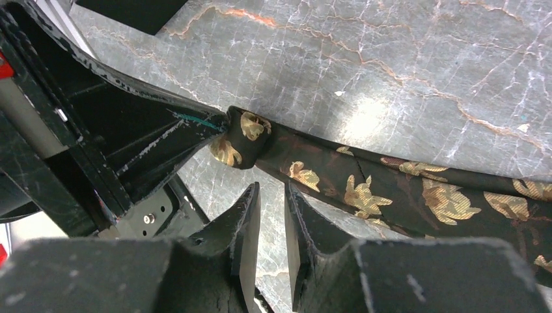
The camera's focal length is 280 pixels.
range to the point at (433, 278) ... 1.2 inches.
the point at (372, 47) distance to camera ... 7.5 inches.
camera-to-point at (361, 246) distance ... 1.3 inches.
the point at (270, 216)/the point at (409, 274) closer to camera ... The point at (409, 274).
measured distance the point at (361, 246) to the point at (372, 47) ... 7.3 inches.
